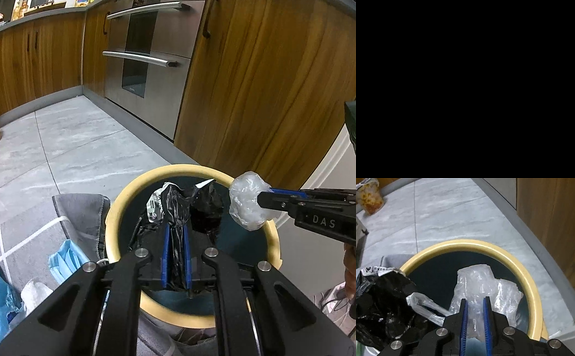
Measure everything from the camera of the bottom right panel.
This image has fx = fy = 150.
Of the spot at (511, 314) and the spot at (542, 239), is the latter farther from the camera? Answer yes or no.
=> yes
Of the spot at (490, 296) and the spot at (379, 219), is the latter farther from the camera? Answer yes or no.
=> yes
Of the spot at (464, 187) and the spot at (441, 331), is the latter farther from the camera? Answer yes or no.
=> no
